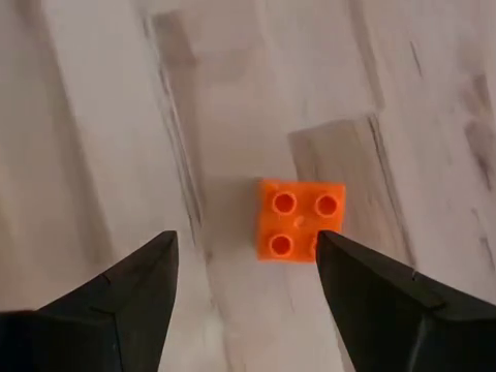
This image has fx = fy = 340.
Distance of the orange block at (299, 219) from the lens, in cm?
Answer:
13.0 centimeters
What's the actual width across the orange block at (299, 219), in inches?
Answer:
1.3 inches
